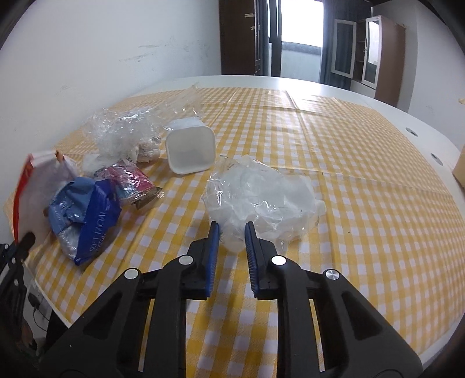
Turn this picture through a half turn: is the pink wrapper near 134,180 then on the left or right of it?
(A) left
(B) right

(B)

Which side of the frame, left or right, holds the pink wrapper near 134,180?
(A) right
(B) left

(B)

